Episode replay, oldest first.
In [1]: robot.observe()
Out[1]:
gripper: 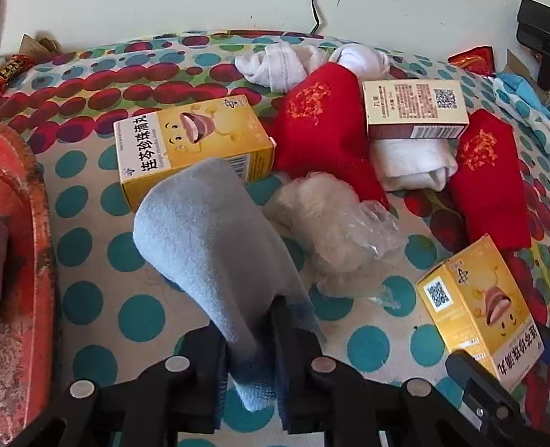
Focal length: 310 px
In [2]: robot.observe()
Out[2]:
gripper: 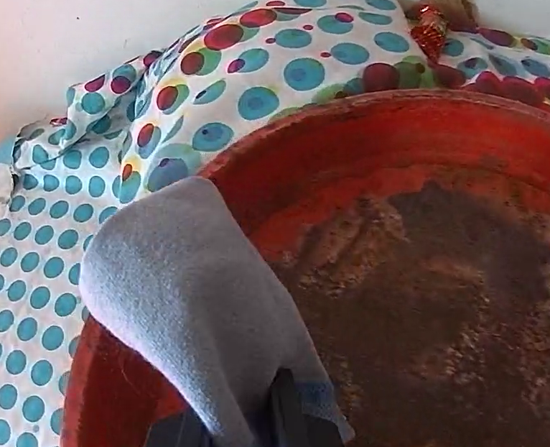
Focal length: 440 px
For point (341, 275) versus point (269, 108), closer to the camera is point (341, 275).
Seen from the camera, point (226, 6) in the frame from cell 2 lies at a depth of 35.2 centimetres.
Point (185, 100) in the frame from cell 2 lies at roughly 28.3 centimetres from the camera.
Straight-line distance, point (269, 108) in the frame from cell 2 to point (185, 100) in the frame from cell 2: 6.4 centimetres.
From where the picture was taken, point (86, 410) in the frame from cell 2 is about 14.1 centimetres away.
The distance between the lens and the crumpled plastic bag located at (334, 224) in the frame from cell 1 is 14.1 centimetres.
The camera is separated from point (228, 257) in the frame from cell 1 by 10.8 centimetres.
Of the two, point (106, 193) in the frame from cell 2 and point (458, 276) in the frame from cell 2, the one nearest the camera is point (458, 276) in the frame from cell 2.
